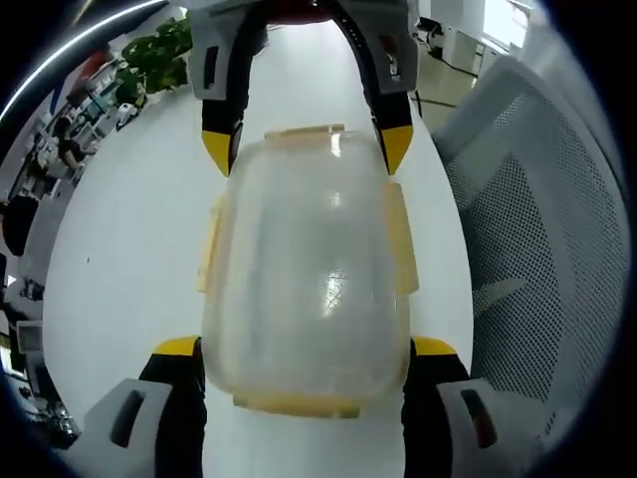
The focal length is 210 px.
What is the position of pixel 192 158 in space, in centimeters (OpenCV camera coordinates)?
(-18.9, -12.8, 27.0)

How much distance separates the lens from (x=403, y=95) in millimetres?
89

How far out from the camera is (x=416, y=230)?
0.177m

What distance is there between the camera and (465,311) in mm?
141

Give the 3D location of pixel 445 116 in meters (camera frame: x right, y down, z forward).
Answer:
(1.161, -1.110, 1.359)

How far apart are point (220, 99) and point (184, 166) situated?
23.0 cm

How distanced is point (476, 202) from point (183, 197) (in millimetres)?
362

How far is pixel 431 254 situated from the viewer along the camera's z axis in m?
0.166

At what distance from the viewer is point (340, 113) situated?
0.257 metres

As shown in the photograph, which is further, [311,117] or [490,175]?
[311,117]

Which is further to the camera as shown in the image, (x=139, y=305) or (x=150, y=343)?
(x=139, y=305)

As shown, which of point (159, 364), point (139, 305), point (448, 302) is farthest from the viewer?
point (139, 305)

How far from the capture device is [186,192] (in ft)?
0.793

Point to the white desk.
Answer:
(119, 249)

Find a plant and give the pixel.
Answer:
(159, 55)

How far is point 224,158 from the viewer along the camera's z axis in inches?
5.11

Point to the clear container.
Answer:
(304, 274)

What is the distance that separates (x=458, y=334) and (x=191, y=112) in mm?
593

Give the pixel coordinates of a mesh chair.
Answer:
[537,239]

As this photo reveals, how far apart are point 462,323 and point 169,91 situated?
105.7 centimetres

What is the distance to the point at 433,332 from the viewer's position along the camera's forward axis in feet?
0.462
